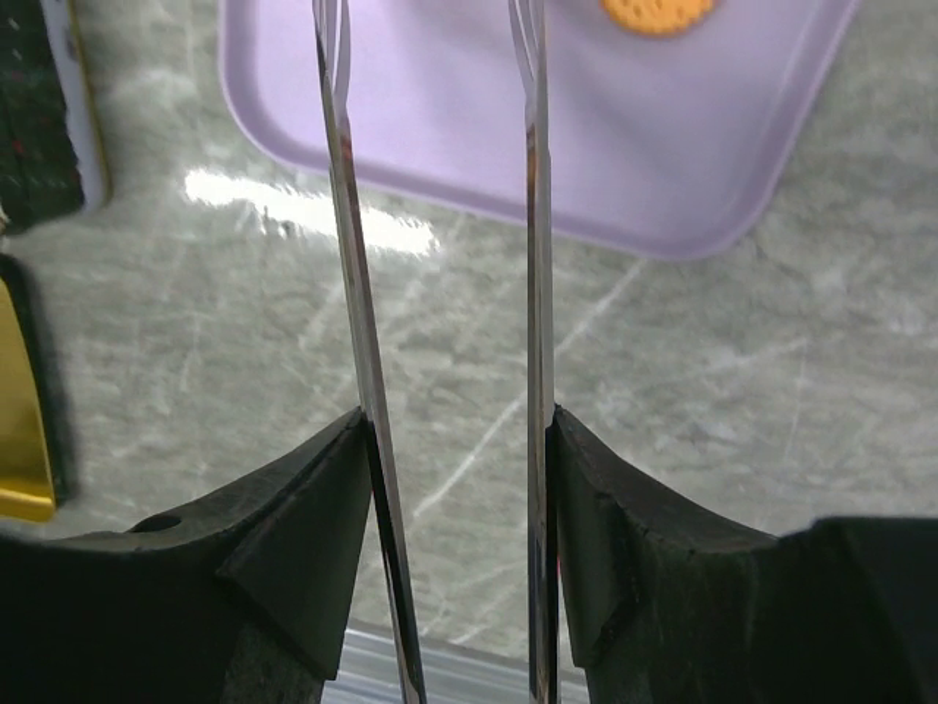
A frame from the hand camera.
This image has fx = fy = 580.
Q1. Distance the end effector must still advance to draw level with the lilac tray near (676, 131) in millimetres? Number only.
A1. 129

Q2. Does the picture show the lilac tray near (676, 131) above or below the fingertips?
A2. above

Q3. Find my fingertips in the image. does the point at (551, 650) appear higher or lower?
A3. lower

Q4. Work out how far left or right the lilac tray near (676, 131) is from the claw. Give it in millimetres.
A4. right: 81

